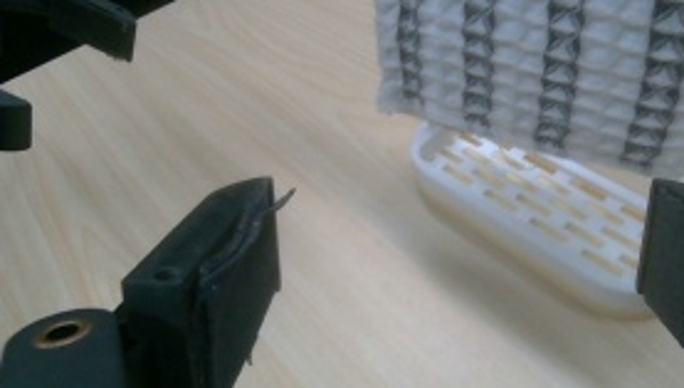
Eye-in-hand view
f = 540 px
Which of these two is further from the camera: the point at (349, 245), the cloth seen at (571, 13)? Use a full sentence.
Comparing the point at (349, 245) with the cloth seen at (571, 13), the object at greater depth is the point at (349, 245).
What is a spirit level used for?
A spirit level is used to check whether a surface is perfectly horizontal or vertical.
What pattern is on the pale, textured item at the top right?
Dark grey stripes
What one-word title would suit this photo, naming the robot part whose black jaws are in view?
Gripper
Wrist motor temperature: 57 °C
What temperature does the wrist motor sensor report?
The wrist motor sensor reports 57 °C.
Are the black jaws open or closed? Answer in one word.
Open
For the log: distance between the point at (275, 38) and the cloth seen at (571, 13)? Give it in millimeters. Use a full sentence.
The cloth seen at (571, 13) lies at a distance from the point at (275, 38) of about 337 mm.
